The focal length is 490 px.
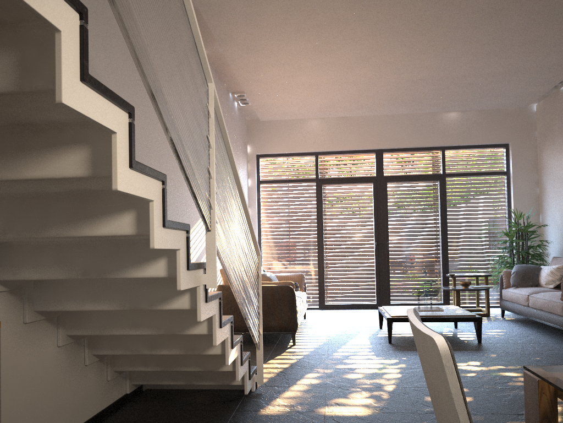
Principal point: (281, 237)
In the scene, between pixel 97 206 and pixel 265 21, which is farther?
pixel 265 21

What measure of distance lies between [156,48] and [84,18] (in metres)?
0.42

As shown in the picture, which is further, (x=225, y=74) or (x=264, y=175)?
(x=264, y=175)

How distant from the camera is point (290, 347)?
545 centimetres

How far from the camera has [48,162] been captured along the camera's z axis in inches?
59.6

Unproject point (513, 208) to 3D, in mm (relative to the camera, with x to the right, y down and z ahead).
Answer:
(4070, -524, 8550)

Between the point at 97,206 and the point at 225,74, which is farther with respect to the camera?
the point at 225,74

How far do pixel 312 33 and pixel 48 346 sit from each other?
4.18 meters

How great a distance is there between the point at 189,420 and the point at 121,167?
215 cm

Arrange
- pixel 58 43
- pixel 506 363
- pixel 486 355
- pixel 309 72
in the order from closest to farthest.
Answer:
pixel 58 43, pixel 506 363, pixel 486 355, pixel 309 72

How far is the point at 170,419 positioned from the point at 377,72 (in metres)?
5.13

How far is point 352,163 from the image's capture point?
9.03m

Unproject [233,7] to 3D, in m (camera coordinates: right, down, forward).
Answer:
(-0.46, -2.21, 4.69)

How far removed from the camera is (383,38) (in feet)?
17.9

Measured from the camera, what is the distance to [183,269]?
6.73 feet

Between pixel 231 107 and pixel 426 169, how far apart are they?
3749 mm

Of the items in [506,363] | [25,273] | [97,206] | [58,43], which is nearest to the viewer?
[58,43]

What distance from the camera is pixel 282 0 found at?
15.0ft

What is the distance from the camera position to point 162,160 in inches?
175

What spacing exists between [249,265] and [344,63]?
150 inches

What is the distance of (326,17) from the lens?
493cm

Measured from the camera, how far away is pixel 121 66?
3.60 metres

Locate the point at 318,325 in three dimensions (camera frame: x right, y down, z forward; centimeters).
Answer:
(54, 126, 705)
